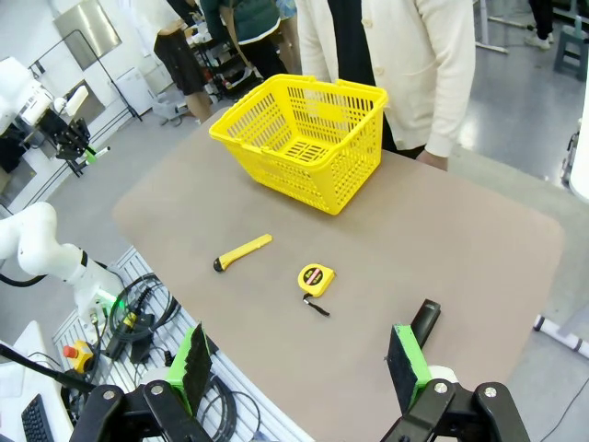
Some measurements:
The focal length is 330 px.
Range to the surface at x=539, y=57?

89.9 inches

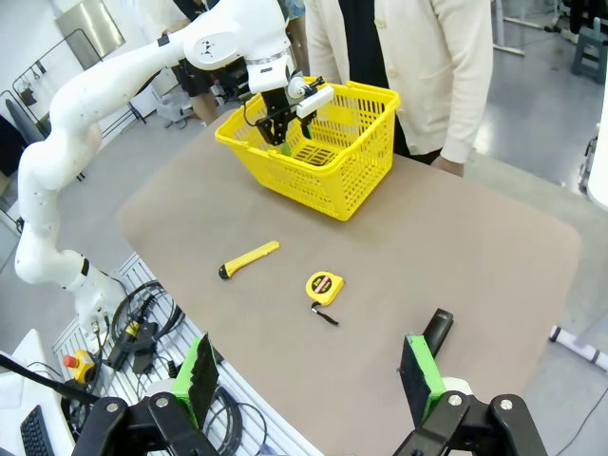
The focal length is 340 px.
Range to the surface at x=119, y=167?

130.4 inches

